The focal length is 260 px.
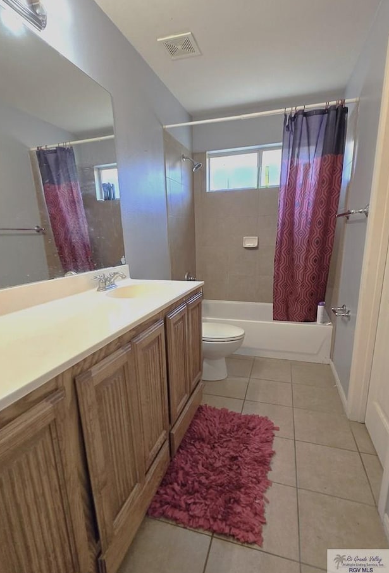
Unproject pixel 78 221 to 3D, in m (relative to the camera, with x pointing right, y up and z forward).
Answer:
(-0.63, 0.35, 1.40)

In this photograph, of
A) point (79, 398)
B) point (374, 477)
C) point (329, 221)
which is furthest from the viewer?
point (329, 221)

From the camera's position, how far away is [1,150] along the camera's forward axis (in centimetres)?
98

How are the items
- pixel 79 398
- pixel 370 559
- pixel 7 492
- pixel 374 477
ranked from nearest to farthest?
pixel 7 492 < pixel 79 398 < pixel 370 559 < pixel 374 477

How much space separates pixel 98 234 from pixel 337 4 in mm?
1865

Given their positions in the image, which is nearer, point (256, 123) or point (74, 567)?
point (74, 567)

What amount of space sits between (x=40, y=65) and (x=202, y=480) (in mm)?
2023

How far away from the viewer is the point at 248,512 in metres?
1.10

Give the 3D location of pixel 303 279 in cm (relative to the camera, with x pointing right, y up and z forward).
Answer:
(100, 6, 236)

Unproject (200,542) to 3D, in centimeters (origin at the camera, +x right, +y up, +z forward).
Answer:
(3, -100, 102)

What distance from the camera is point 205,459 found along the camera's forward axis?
4.45ft

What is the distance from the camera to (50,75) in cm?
116

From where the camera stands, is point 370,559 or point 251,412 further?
point 251,412

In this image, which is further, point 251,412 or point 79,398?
point 251,412

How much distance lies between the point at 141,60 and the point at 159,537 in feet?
8.88

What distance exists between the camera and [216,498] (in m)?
1.16

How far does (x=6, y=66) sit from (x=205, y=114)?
2205mm

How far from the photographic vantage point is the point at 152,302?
3.79 feet

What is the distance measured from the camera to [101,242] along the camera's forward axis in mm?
1544

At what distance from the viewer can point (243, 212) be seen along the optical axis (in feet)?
9.50

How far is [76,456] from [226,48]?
7.81ft

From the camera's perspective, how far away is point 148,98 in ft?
6.28

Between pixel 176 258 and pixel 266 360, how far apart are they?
1.29 metres
